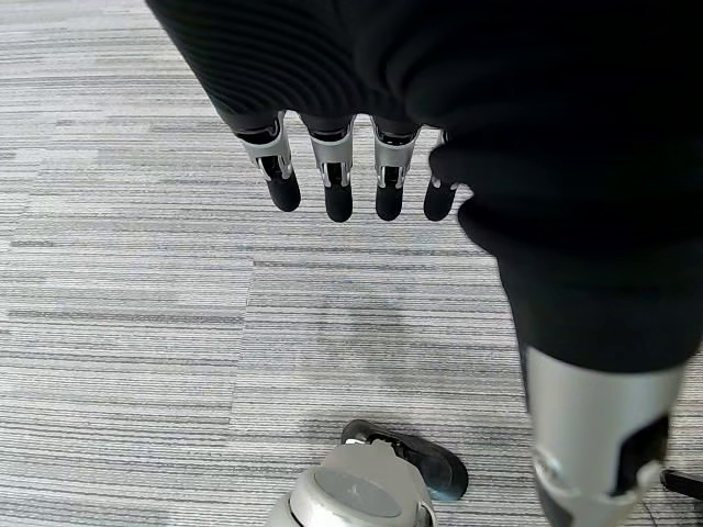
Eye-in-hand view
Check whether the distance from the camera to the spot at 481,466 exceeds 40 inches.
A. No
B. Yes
A
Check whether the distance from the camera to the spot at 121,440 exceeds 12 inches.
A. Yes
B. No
A
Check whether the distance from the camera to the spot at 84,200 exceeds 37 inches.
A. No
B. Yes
A
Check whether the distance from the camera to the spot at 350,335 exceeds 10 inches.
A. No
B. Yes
B
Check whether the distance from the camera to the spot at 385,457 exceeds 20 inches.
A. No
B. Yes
A
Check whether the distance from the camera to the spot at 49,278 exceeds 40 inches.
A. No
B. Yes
A
